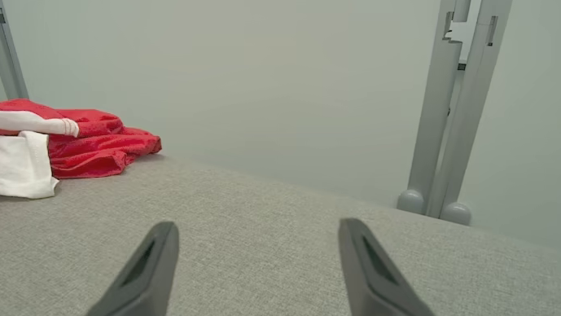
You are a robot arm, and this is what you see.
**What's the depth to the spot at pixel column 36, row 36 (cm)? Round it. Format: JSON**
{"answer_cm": 92}

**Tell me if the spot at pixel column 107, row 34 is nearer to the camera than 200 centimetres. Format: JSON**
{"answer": true}

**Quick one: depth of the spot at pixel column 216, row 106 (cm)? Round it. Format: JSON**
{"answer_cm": 77}

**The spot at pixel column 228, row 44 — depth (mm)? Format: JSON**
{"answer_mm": 715}

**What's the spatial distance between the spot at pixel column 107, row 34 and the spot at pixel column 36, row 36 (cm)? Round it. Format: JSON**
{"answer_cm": 24}

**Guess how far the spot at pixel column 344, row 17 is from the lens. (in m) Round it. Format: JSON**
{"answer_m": 0.62}

